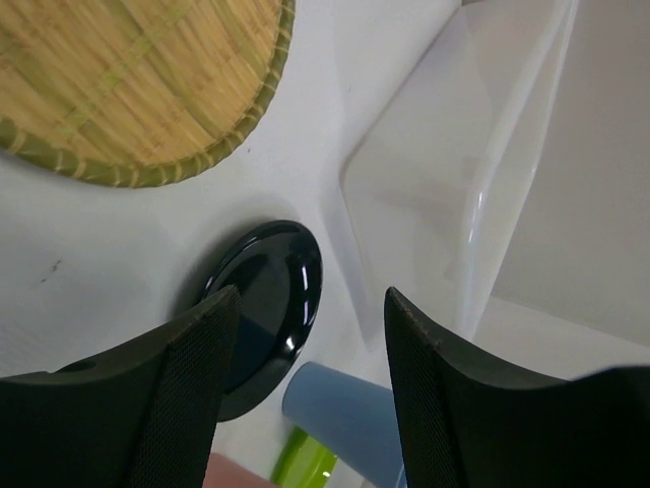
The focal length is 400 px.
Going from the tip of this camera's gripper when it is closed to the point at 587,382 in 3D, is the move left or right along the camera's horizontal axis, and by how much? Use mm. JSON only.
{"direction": "right", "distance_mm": 31}

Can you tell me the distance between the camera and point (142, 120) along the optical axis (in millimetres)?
169

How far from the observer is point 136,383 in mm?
69

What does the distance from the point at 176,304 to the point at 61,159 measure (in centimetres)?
11.3

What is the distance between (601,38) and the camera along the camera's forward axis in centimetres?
48.1

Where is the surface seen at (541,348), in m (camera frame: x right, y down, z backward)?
(0.493, 0.228, -0.900)

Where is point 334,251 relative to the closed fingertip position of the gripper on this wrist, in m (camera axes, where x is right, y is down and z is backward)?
(0.015, -0.013, -0.242)

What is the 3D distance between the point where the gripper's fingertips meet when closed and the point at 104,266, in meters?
0.10

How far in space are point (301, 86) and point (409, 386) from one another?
231 millimetres

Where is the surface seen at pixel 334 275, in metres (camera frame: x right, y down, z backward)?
(0.010, 0.028, -0.407)

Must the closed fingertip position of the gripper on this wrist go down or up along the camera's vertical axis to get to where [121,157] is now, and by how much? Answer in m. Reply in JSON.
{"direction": "up", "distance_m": 0.053}

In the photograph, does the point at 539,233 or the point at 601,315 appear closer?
the point at 539,233

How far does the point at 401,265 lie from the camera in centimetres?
38.4

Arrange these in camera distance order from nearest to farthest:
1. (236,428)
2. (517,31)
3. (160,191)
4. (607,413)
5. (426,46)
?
(607,413)
(160,191)
(236,428)
(517,31)
(426,46)

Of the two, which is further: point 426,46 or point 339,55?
point 426,46

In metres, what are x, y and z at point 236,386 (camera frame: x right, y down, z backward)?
(-0.064, 0.100, -0.287)

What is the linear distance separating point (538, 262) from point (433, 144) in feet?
2.09

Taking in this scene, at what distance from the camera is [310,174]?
315 millimetres

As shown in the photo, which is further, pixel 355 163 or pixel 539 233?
pixel 539 233

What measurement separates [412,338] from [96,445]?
6.8 cm

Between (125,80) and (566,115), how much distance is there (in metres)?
0.61

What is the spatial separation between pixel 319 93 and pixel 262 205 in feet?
0.32

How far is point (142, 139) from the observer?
169 millimetres

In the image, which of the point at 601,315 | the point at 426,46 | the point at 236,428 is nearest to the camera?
the point at 236,428

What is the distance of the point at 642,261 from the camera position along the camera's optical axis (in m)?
0.70

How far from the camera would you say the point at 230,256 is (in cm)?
23.4

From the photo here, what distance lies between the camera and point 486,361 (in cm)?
8.1
